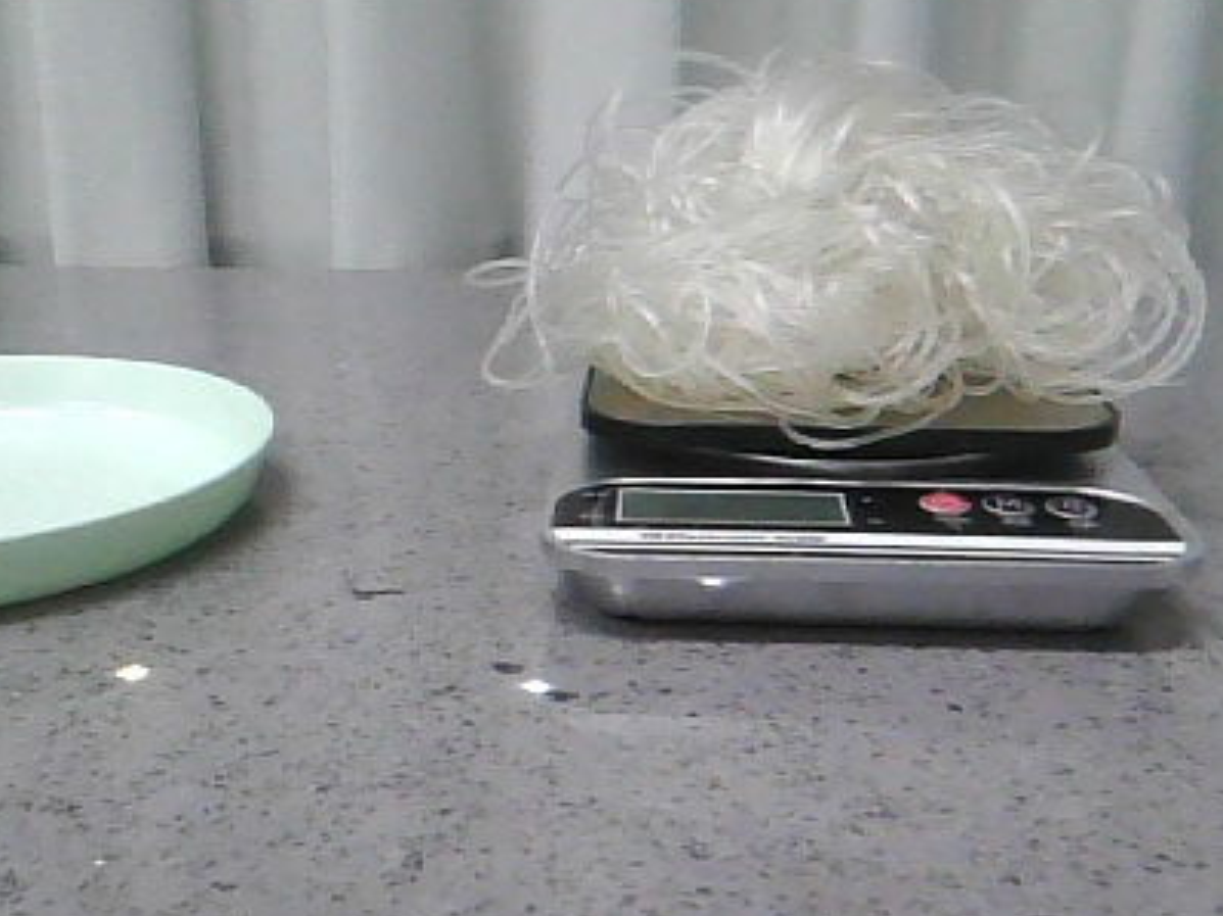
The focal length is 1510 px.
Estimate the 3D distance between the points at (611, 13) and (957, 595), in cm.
49.4
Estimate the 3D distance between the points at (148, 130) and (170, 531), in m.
0.46
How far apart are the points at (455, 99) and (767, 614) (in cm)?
52.9
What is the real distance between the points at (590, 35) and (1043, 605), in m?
0.50
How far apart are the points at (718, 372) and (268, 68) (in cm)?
52.6
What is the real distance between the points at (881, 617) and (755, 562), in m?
0.03
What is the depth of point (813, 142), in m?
0.39
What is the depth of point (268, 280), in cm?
82.0
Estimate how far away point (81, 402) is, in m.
0.49
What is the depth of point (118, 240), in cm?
76.3
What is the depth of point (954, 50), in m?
0.78
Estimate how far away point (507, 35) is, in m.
0.79
